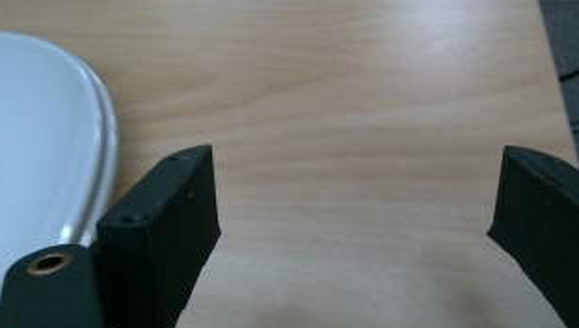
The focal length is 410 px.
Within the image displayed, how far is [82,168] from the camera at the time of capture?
0.15 m

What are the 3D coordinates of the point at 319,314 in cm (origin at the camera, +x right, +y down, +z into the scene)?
(0.9, 4.5, 12.4)

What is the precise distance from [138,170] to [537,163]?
5.66 inches

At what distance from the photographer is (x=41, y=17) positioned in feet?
0.83

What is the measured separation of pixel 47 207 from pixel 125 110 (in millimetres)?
55

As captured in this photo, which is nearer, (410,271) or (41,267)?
(41,267)

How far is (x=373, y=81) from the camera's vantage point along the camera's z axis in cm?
17.3

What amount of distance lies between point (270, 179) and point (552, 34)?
1.39 m

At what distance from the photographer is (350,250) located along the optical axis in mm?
133

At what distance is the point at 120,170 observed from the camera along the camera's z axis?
6.75 inches

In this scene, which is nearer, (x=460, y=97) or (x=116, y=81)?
(x=460, y=97)

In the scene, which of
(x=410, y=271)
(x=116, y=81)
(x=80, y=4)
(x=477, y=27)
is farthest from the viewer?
(x=80, y=4)

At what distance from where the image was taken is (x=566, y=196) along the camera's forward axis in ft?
0.23

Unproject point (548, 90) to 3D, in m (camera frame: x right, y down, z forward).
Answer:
(0.103, -0.029, 0.152)

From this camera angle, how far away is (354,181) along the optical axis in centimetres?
14.7

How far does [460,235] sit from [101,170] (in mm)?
124

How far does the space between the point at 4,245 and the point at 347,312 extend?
0.413ft

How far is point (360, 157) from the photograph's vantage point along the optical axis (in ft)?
0.50

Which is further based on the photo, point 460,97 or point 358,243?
point 460,97

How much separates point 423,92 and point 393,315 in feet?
0.30

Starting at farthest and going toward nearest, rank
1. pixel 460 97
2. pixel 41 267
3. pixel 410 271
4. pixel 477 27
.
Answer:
pixel 477 27 → pixel 460 97 → pixel 410 271 → pixel 41 267

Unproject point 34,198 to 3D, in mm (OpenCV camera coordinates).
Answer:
(-97, 13, 164)

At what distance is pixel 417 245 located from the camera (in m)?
0.13
